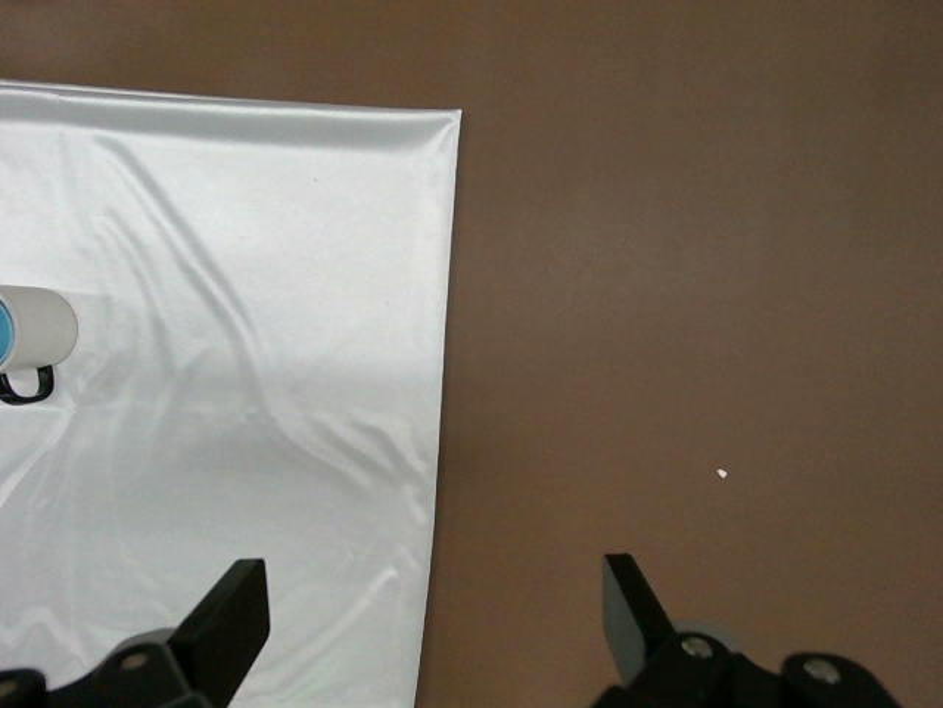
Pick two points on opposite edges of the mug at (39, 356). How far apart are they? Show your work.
True span ~ 12.7 cm
Opposite edges: (39, 288), (39, 400)
Apparent span = 400 - 288 = 112 px
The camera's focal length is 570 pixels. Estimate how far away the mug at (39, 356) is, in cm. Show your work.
Distance = focal length * true span / apparent span = 570 * 12.7 / 112 = 64.6 cm
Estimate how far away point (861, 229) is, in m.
0.572
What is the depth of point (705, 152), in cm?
57.5
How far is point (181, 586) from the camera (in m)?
0.648
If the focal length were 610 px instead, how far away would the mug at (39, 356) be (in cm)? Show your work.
Distance = focal length * true span / apparent span = 610 * 12.7 / 112 = 69.2 cm
